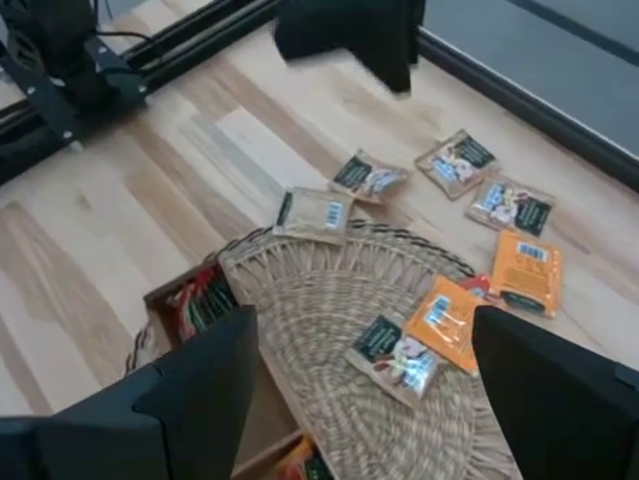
viewer distance to the point at (368,132) ... 0.547m
distance to the point at (583,119) minus distance to the point at (157,165) ... 1.061m
distance between the point at (603,446) and the point at (61,48) ... 0.587m
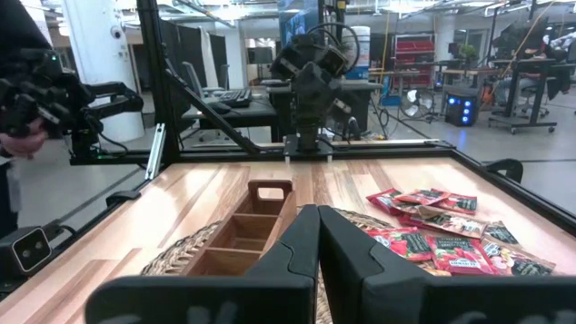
viewer distance to the point at (224,65) ... 4.442m
distance to the point at (184,223) minus distance to the point at (127,258) ... 0.080m
distance between the point at (127,258) and the point at (511,23) ... 5.315m
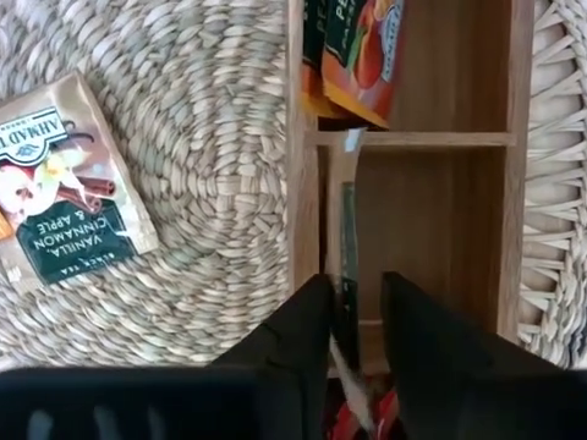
viewer distance to the point at (75,159) ... 0.165m
distance between the point at (546,125) and the point at (524,278) ... 0.074m
